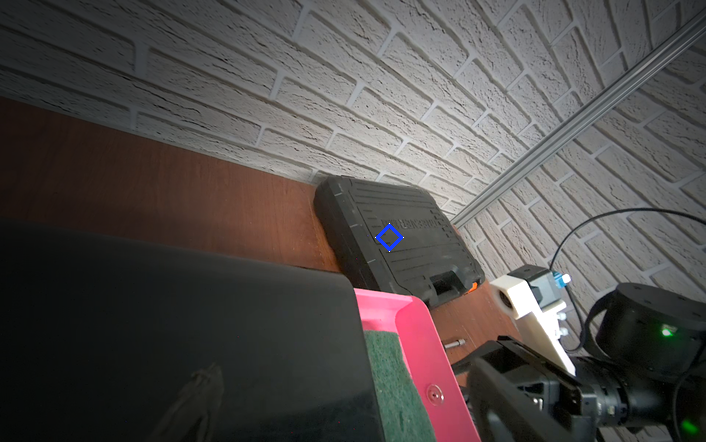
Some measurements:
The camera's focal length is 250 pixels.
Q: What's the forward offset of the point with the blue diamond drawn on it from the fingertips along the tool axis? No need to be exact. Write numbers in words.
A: thirty-three centimetres
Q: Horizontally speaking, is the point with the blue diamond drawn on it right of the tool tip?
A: yep
